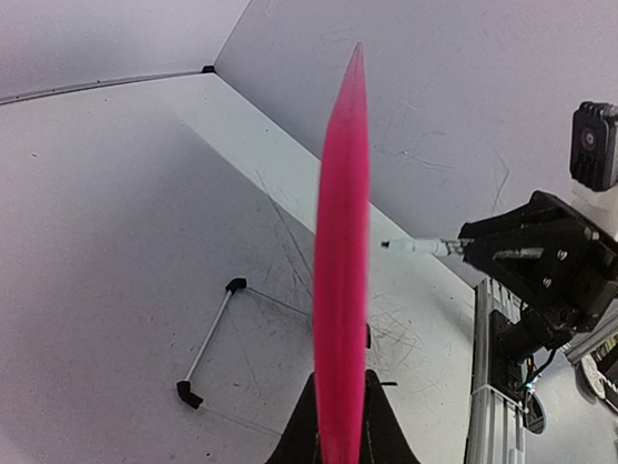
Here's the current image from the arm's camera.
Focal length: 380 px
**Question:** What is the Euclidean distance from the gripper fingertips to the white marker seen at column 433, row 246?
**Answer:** 139 mm

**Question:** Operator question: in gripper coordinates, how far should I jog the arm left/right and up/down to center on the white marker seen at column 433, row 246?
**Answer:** 52 mm right, 38 mm down

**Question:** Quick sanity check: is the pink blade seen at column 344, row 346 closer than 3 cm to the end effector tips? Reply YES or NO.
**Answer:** NO

